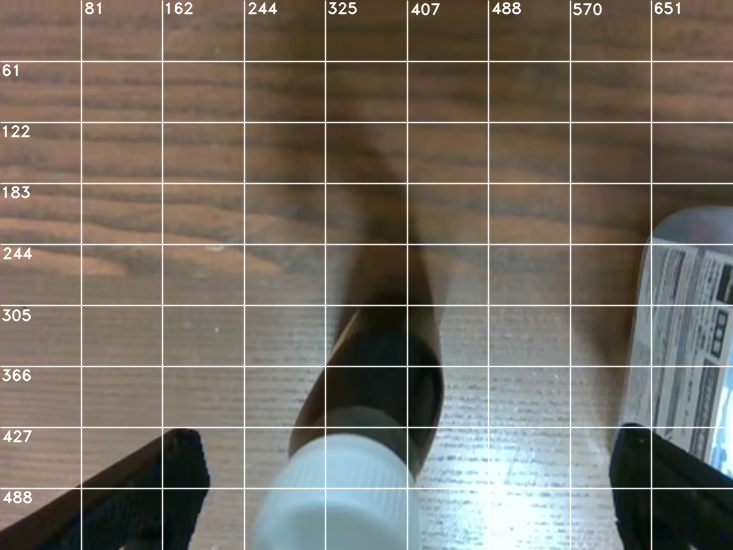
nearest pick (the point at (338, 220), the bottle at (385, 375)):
The bottle at (385, 375).
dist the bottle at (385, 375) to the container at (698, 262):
0.094 m.
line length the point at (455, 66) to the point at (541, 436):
0.143 m.
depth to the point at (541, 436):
0.191 m.
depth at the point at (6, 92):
0.189 m.
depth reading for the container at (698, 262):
0.134 m.
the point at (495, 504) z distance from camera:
0.199 m.
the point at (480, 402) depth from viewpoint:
0.191 m.
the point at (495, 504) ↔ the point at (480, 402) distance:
0.045 m.
